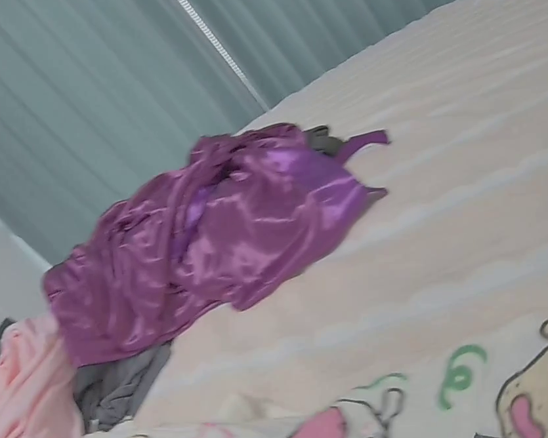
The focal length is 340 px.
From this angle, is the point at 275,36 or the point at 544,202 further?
the point at 275,36

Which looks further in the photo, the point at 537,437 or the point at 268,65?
the point at 268,65

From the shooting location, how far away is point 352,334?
0.166 metres

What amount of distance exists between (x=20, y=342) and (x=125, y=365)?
0.105m

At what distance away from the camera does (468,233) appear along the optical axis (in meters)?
0.167

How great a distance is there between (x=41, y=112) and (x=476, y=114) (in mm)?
1846

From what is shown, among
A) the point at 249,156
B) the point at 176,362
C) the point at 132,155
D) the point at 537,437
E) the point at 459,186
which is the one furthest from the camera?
the point at 132,155

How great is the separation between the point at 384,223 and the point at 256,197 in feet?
0.356

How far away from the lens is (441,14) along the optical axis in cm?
77.7

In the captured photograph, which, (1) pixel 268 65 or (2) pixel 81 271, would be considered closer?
(2) pixel 81 271

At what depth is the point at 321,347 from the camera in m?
0.173

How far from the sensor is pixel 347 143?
351mm

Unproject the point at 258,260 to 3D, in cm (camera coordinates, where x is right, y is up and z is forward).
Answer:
(-1.2, -3.2, 26.2)

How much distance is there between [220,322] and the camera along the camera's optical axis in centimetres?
26.3

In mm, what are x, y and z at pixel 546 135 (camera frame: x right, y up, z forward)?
(175, 62, 183)

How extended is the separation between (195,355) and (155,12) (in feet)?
4.718

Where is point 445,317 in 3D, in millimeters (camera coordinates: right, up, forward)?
(77, -43, 137)

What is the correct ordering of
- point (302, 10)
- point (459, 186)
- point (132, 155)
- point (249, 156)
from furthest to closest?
point (132, 155)
point (302, 10)
point (249, 156)
point (459, 186)

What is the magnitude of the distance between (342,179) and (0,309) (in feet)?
7.228

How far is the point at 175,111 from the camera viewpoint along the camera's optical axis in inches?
57.42

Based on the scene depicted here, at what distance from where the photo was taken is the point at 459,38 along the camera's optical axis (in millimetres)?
491

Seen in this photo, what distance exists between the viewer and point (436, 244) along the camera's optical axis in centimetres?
17.7

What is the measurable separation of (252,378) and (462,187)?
0.179 meters
